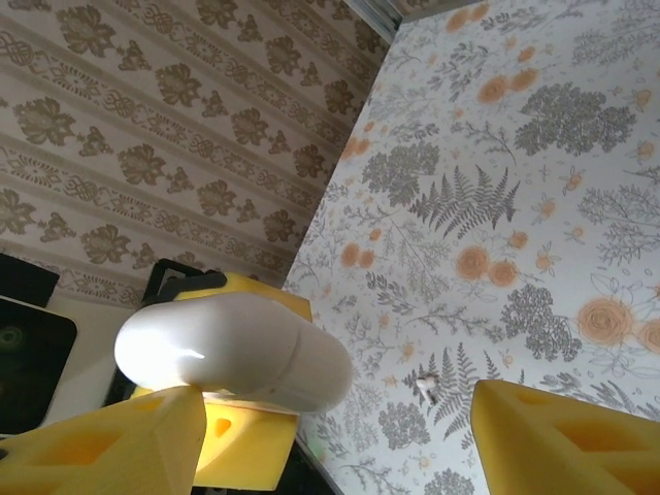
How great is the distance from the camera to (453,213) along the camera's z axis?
51.1 centimetres

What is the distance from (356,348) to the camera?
55.8cm

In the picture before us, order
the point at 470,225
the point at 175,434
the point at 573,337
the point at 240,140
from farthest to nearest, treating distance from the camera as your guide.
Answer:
the point at 240,140 → the point at 470,225 → the point at 573,337 → the point at 175,434

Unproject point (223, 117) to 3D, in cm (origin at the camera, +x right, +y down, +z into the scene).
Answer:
(-19.0, -22.5, 69.4)

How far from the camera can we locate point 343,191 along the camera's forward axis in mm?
706

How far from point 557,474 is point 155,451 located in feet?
0.22

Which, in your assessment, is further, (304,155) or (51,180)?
(304,155)

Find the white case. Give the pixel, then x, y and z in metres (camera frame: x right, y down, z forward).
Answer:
[233,351], at (-0.020, 0.021, 0.082)

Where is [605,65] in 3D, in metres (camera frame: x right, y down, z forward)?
(0.290, -0.193, 0.423)

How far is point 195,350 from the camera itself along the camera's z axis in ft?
0.27

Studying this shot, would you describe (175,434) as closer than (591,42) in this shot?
Yes

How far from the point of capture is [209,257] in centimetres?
74.4

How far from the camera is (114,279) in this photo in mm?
665

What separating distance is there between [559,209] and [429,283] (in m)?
0.17

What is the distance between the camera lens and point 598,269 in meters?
0.36

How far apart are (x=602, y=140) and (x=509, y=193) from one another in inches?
3.98

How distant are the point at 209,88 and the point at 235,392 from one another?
68.1 cm

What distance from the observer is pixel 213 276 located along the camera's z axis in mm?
146
